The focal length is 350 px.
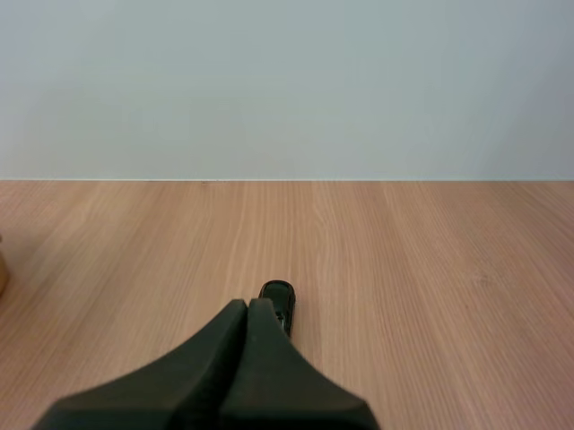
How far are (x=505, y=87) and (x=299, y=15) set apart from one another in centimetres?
23.2

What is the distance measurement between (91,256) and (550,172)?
0.529m

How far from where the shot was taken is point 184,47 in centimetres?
34.2

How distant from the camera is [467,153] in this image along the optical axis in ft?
1.357

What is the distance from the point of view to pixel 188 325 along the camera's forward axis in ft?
0.862

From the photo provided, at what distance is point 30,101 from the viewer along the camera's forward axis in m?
0.376

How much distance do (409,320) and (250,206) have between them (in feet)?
0.674

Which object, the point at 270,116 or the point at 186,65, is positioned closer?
the point at 186,65

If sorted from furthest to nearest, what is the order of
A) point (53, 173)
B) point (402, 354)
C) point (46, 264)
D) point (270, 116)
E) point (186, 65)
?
point (53, 173) > point (270, 116) > point (186, 65) > point (46, 264) > point (402, 354)

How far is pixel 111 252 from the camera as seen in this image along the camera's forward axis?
0.330 m

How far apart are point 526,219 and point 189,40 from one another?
1.293 feet

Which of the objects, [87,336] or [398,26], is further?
[398,26]

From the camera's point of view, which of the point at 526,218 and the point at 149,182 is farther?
the point at 149,182

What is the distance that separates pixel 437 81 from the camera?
365mm

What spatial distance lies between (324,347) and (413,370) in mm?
62

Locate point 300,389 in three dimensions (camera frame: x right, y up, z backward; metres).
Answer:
(0.002, -0.029, -0.058)

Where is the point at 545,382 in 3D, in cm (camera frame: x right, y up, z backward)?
(16.8, -10.8, -22.6)

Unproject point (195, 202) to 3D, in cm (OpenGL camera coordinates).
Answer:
(-10.8, 1.8, -39.7)

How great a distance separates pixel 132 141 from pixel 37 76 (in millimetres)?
108

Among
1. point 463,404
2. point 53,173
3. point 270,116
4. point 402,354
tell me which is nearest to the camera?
point 463,404

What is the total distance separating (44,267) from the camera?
0.313 metres

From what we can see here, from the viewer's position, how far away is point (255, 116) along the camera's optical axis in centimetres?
38.6

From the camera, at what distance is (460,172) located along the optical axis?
0.428 metres
